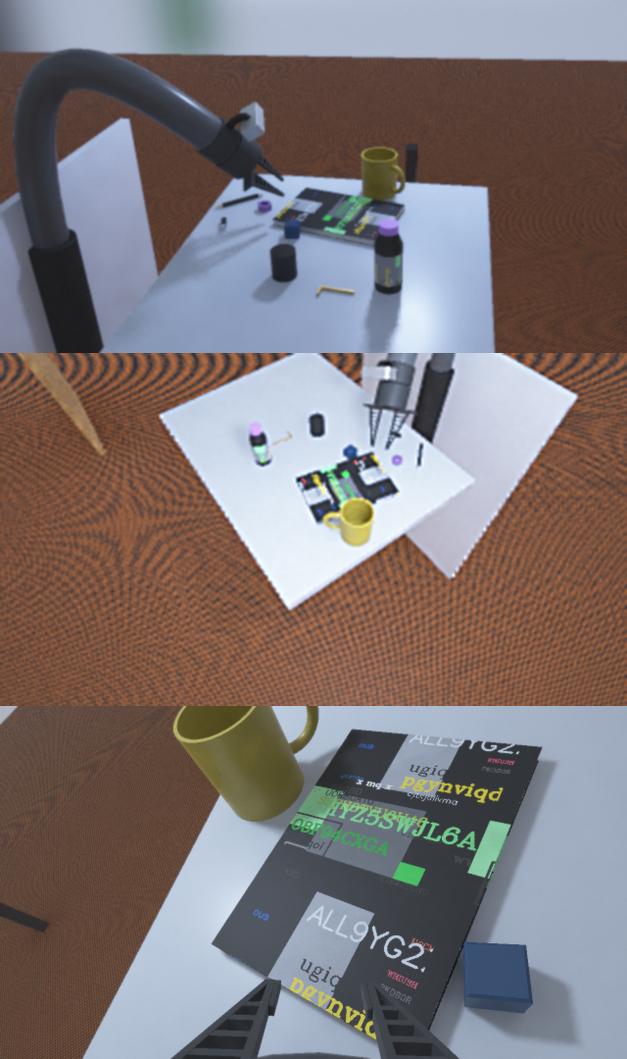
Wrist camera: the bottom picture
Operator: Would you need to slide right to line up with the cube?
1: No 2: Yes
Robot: 2
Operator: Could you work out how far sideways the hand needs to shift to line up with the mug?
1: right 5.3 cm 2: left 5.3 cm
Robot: 2
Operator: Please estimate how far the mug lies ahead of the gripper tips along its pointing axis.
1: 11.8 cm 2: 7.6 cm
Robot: 1
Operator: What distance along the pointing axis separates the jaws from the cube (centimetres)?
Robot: 1.4 cm
